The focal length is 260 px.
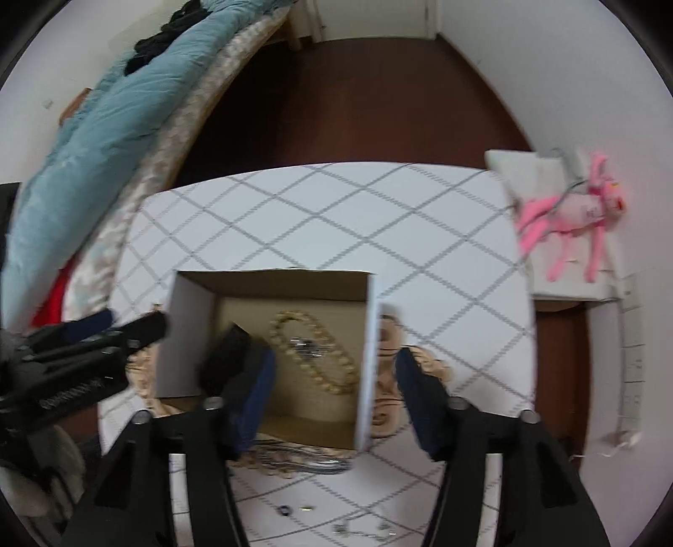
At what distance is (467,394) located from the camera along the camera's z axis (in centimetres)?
19.8

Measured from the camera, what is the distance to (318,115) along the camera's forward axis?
0.967 metres

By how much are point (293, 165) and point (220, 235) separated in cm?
71.9

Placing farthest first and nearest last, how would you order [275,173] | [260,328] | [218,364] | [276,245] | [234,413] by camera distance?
[275,173]
[276,245]
[260,328]
[218,364]
[234,413]

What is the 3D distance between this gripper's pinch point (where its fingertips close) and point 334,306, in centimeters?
11.2

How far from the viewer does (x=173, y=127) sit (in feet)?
1.410

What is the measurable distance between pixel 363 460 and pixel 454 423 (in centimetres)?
17.1

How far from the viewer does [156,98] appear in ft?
1.097

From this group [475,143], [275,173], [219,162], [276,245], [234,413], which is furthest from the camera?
[219,162]

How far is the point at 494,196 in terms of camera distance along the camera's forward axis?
0.251 m

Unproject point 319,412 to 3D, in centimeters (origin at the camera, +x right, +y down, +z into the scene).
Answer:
(-1.3, 11.4, 21.4)

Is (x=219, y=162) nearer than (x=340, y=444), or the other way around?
(x=340, y=444)

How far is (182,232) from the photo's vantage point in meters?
0.305

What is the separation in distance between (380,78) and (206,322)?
1405mm

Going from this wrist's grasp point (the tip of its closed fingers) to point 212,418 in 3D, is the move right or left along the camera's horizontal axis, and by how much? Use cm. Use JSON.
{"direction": "left", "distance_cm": 3.9}

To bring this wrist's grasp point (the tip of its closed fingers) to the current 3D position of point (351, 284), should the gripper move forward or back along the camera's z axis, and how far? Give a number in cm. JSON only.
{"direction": "forward", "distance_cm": 6.7}

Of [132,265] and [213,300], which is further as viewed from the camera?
[132,265]

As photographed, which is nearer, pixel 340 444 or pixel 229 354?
pixel 340 444

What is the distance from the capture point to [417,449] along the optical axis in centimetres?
19.1

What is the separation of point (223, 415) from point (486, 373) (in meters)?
0.222

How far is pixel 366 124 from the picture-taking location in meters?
0.907

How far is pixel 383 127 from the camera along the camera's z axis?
2.922 feet

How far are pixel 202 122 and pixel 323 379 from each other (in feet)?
2.326

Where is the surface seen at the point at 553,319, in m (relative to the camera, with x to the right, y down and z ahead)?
(0.660, 0.100, 0.571)

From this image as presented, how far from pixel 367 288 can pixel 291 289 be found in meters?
0.065

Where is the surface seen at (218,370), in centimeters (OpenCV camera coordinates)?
(-10.5, 7.7, 21.0)

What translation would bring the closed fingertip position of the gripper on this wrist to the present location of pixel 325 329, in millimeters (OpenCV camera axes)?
(-9, 3, 105)
